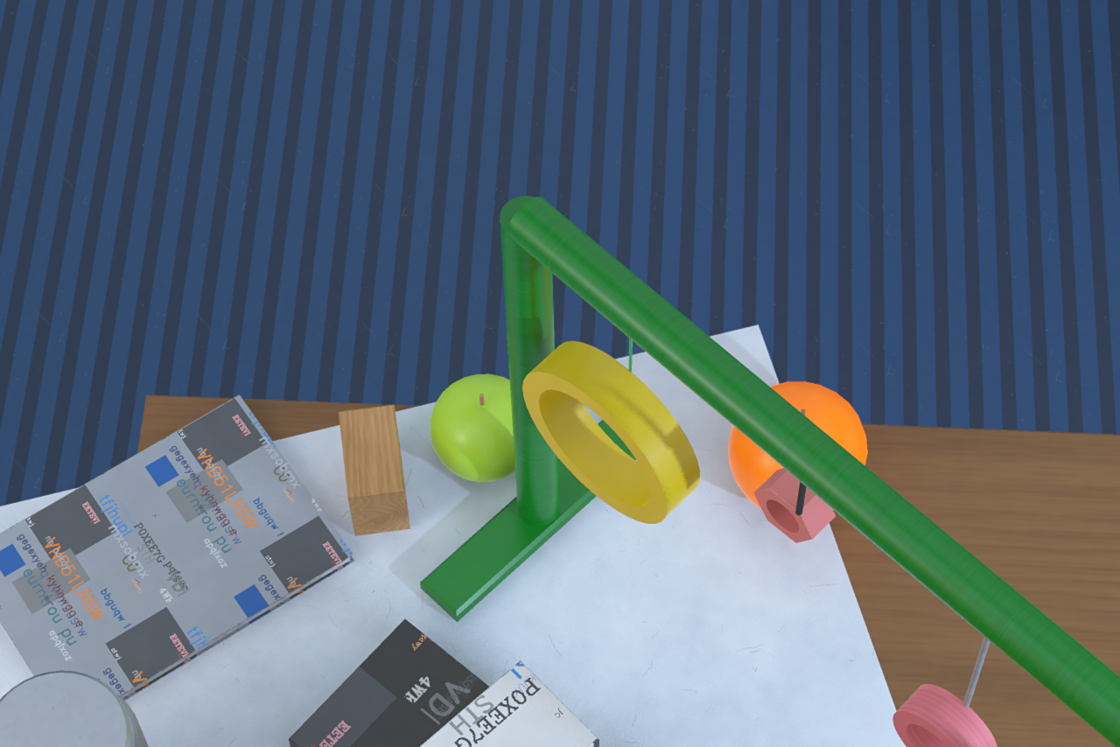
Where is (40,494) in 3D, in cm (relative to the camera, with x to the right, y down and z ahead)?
(-47.7, 11.1, 237.8)

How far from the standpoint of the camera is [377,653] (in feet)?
4.683

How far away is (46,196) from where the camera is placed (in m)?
2.541

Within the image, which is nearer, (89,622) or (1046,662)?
(1046,662)

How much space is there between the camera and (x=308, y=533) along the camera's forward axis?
4.877ft

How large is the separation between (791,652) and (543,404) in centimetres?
24.8

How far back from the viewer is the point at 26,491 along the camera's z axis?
2380 millimetres

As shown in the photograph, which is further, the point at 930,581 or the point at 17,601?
the point at 17,601

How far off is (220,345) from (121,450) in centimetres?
14.0

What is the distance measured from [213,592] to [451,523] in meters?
0.142

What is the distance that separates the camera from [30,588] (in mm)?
1471

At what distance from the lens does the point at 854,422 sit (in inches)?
57.46

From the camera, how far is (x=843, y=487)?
1.140 meters

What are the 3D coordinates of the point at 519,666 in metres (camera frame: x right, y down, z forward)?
(-0.021, 0.149, 1.319)

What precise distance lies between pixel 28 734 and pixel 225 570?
0.729 feet

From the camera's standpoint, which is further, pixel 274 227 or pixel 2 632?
pixel 274 227

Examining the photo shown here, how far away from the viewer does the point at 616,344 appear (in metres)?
2.450
